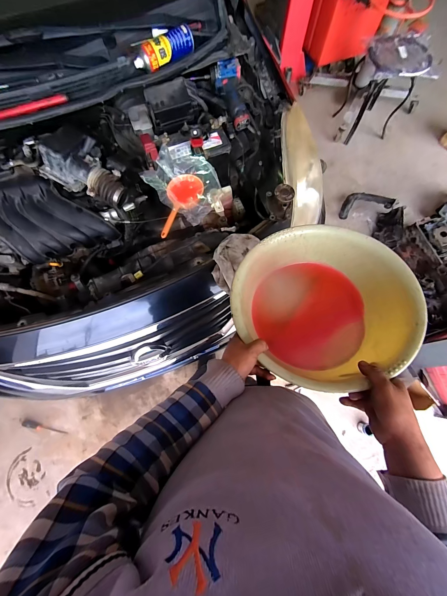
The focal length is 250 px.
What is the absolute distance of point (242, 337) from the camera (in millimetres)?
486

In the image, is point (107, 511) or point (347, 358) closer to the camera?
point (107, 511)

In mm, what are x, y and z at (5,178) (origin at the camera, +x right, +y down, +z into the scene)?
(-672, -370, 777)

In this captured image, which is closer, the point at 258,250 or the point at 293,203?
the point at 258,250

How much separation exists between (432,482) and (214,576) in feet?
1.124

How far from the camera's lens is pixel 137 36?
2.573 ft

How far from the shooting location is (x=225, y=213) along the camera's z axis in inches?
36.45

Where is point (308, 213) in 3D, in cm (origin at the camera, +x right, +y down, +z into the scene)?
(29.6, -29.4, 87.3)

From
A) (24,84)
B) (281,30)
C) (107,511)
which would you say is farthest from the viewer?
(281,30)

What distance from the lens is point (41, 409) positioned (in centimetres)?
130.9

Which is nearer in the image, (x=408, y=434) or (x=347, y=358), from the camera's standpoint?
(x=408, y=434)

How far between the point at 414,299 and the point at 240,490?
0.478 meters

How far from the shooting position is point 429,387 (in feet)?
4.526

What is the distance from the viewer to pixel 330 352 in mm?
593

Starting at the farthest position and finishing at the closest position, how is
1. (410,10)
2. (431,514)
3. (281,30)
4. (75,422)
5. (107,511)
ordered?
(281,30) > (410,10) > (75,422) > (431,514) > (107,511)

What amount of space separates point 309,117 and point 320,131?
5.77 inches

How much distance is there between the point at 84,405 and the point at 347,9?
284.8cm

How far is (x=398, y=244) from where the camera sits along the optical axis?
1497 mm

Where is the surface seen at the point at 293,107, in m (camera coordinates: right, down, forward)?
(0.228, -0.622, 0.824)

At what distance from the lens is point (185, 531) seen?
0.574 feet

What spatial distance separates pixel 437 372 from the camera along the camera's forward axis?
1.324 m

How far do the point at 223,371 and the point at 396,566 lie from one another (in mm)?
280

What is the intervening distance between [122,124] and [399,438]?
1243 mm
